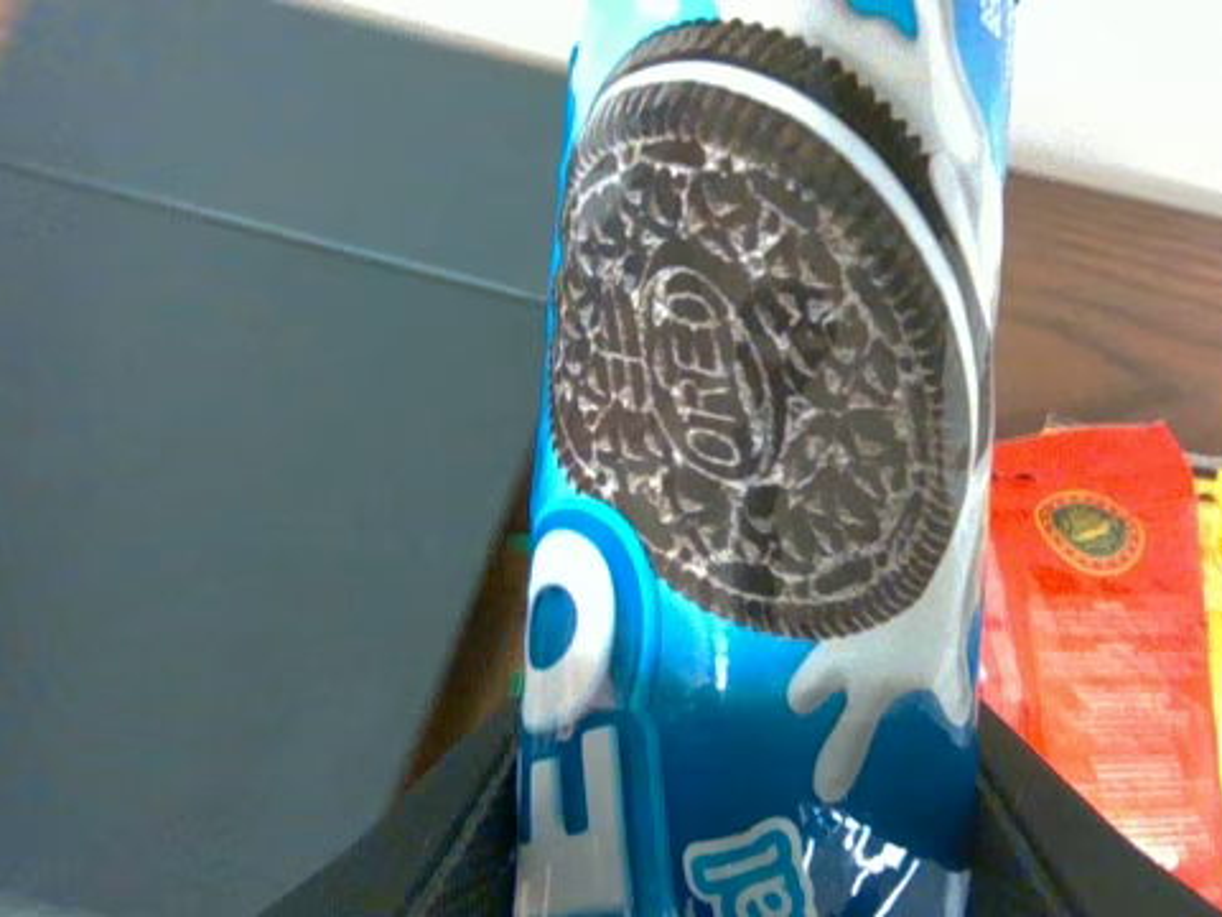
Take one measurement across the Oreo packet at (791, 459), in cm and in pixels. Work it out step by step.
Real size: about 4.0 cm
Endpoints: (539, 447), (989, 469)
Size in the image = sqrt((989 - 539)^2 + (469 - 447)^2) = 451 px
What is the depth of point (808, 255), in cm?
6.9
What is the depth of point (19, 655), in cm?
23.3
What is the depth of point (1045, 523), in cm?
22.5
